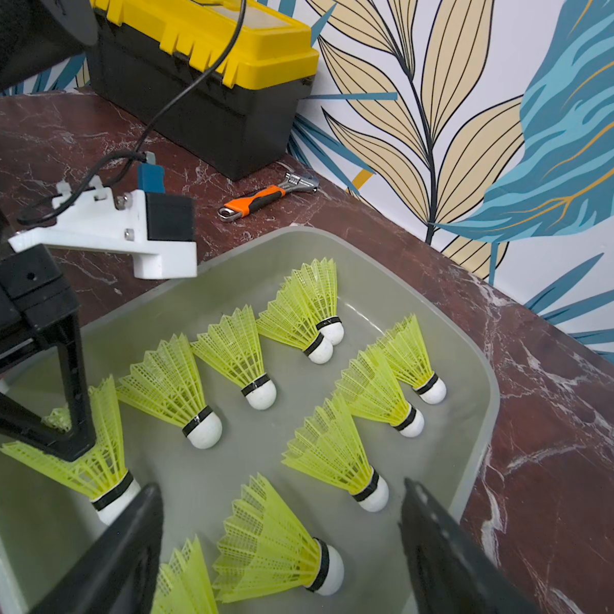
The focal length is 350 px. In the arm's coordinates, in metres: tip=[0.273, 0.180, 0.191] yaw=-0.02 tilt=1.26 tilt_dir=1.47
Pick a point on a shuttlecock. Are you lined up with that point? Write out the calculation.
Shuttlecock: pixel (270, 559)
Where the gripper would land if it went straight down: (217, 590)
Offset right in the image ≈ 0.026 m
Offset up in the image ≈ 0.012 m
Image right, in the arm's axes = (cos(yaw), sin(yaw)) = (cos(-0.02), sin(-0.02)) = (1.000, -0.020)
Image up, in the arm's axes = (-sin(yaw), cos(yaw)) = (0.020, 1.000)
Move = offset right × image right + offset up × image up = 0.026 × (1.000, -0.020) + 0.012 × (0.020, 1.000) = (0.026, 0.011) m
Goal = tip + move = (0.273, 0.180) + (0.026, 0.011) = (0.299, 0.191) m
Length of the move = √(0.026² + 0.011²) = 0.028 m
Lined up (within 0.02 m)? 0.028 ≥ 0.02, so no
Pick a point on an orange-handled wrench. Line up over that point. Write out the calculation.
Orange-handled wrench: pixel (239, 207)
Where the gripper would land if it went straight down: (217, 590)
Offset right in the image ≈ -0.025 m (measured in the arm's xy plane; from this camera angle, the point appears right of the landing spot)
Offset up in the image ≈ 0.384 m
Image right, in the arm's axes = (cos(yaw), sin(yaw)) = (cos(-0.02), sin(-0.02)) = (1.000, -0.020)
Image up, in the arm's axes = (-sin(yaw), cos(yaw)) = (0.020, 1.000)
Move = offset right × image right + offset up × image up = -0.025 × (1.000, -0.020) + 0.384 × (0.020, 1.000) = (-0.017, 0.385) m
Goal = tip + move = (0.273, 0.180) + (-0.017, 0.385) = (0.256, 0.565) m
Length of the move = √((-0.017)² + 0.385²) = 0.385 m
Lined up before the move (within 0.02 m)? 0.385 ≥ 0.02, so no
